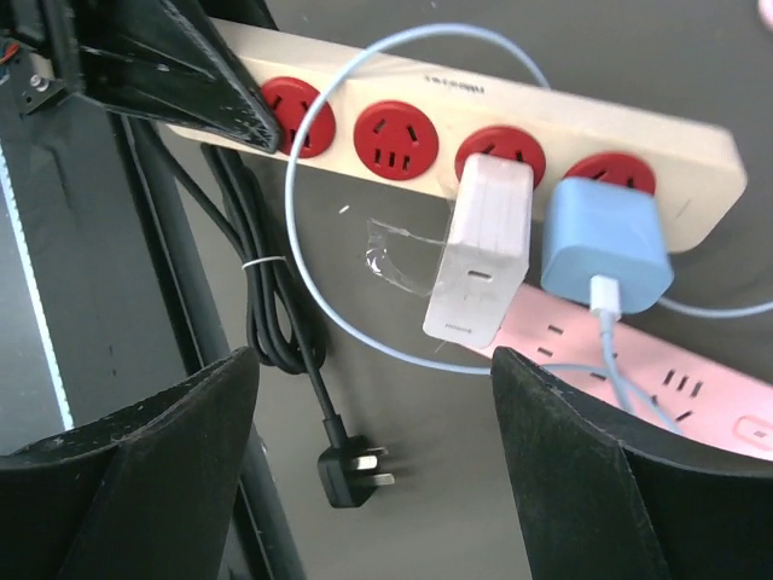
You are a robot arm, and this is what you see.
(1) Would choosing the beige power strip at pixel [484, 90] be an error if the request was for whichever of the beige power strip at pixel [484, 90] and the pink strip at pixel [675, 380] is further left in the image?
a. yes
b. no
Solution: b
(2) Suppose each object is pasted where the other one was. Is the blue plug at pixel [605, 248] now to the left or right of the beige power strip at pixel [484, 90]?
a. left
b. right
Solution: a
(3) Taking image rows numbered from the top, is the row of the blue plug at pixel [605, 248] minus the row of the pink strip at pixel [675, 380] negative or positive?
a. negative
b. positive
Solution: a
(4) For the quickest grab of the pink strip at pixel [675, 380], should the gripper parked at the left or right edge of the picture be used?
a. left
b. right
Solution: b
(5) If arms enter from the left and right edges of the photo and the nearer arm always does the grasp, should the right arm take the blue plug at pixel [605, 248]?
a. yes
b. no
Solution: a
